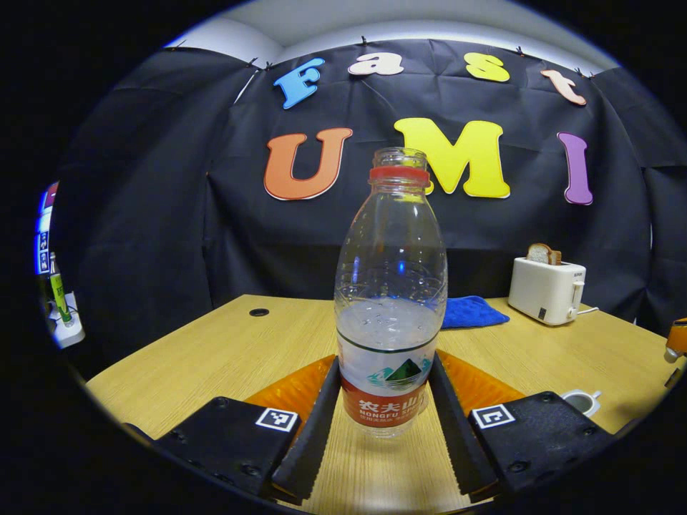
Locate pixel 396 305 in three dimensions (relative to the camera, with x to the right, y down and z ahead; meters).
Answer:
(0.022, 0.023, 0.092)

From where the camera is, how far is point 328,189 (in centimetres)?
60.8

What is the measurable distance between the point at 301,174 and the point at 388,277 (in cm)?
62.8

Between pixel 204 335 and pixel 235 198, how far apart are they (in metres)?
0.491

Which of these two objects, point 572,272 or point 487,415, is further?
point 572,272

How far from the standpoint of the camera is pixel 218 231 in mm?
700

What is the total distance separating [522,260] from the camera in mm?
426

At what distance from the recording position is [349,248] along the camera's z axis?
0.103m

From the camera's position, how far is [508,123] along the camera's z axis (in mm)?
459

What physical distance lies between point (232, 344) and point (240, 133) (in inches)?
30.77

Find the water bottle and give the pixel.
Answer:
(391,286)

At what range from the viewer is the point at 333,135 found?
0.604m

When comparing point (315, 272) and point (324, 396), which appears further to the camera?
point (315, 272)

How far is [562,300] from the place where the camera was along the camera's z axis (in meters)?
0.290

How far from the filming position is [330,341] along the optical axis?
0.385 m

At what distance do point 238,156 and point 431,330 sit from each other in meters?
0.838

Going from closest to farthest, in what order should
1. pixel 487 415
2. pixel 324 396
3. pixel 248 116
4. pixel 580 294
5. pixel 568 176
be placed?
pixel 487 415
pixel 324 396
pixel 580 294
pixel 568 176
pixel 248 116

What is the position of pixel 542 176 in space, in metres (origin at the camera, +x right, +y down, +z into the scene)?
(0.580, -0.294, 0.450)
